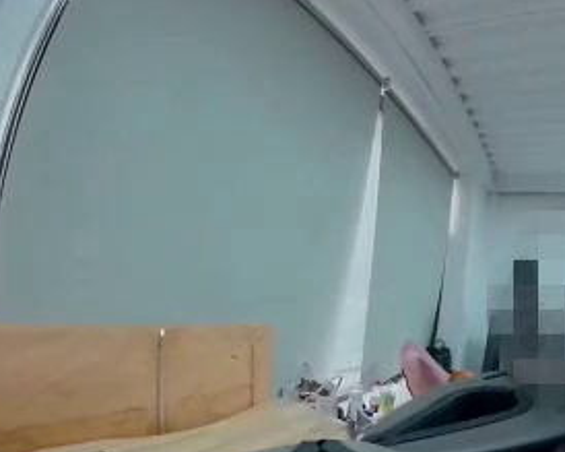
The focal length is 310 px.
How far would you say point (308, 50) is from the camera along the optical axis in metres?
1.65

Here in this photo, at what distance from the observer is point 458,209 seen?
136.19 inches

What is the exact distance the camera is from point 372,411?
5.334ft

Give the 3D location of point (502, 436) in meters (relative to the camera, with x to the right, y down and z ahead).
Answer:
(0.079, 0.074, 0.078)

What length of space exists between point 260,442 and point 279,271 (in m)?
0.85

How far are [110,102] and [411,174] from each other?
7.688ft

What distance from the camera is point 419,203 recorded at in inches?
107.28

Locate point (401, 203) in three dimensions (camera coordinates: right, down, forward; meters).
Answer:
(0.952, -0.206, 2.433)

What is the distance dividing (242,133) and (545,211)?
4364 mm

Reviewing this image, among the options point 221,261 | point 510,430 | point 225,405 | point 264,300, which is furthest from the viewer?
point 264,300

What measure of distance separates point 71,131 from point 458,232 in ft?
12.18

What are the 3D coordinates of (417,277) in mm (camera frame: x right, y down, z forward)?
(1262, 458, 2707)

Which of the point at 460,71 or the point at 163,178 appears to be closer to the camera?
the point at 163,178

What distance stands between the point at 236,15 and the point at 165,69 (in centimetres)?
46.8

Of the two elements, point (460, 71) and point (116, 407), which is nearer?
point (116, 407)

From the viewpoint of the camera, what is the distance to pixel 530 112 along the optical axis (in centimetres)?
248.0

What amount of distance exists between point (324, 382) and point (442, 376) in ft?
2.13

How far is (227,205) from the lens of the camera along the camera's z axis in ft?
4.18

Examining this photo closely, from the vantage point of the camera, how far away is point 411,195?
2.60 meters

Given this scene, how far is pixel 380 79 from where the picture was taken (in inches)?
85.07

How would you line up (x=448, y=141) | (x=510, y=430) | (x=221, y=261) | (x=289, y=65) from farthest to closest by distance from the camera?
(x=448, y=141), (x=289, y=65), (x=221, y=261), (x=510, y=430)

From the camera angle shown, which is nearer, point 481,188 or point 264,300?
point 264,300

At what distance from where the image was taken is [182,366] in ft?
2.63
